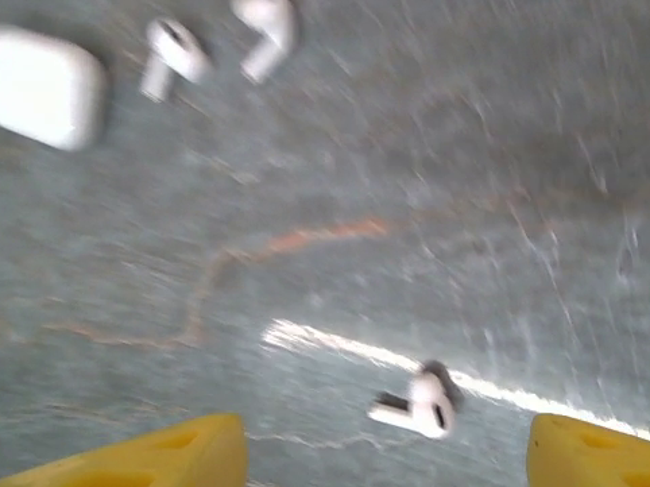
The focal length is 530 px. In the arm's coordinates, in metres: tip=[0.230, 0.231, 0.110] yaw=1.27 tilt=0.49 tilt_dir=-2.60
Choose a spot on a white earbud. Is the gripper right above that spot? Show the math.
White earbud: pixel (177, 53)
Going straight down, the gripper lands at: (489, 304)
Offset right in the picture ≈ -0.119 m
Offset up in the picture ≈ 0.091 m
Picture right, in the arm's axes = (cos(yaw), sin(yaw)) = (cos(1.27), sin(1.27)) = (0.296, 0.955)
Picture up, in the arm's axes = (-sin(yaw), cos(yaw)) = (-0.955, 0.296)
Move = offset right × picture right + offset up × picture up = -0.119 × (0.296, 0.955) + 0.091 × (-0.955, 0.296) = (-0.122, -0.087) m
Target = tip + move = (0.230, 0.231) + (-0.122, -0.087) = (0.108, 0.144) m
Length of the move = √((-0.122)² + (-0.087)²) = 0.150 m
Lined up (within 0.02 m)? 0.150 ≥ 0.02, so no
